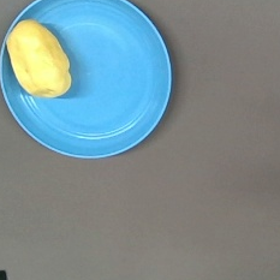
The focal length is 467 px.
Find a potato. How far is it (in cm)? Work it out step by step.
Pixel: (38, 57)
Opposite edges: (19, 21), (57, 97)
Size in pixels = √((57 − 19)² + (97 − 21)²) = 85 px
True size ≈ 9.0 cm
Distance from the camera = focal length × true size ÷ size in pixels = 467 × 9.0 ÷ 85 = 49.4 cm
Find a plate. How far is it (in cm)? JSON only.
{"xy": [111, 83], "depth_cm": 55.3}
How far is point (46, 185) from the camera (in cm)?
59.8
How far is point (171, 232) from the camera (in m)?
0.61
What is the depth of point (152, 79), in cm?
54.4
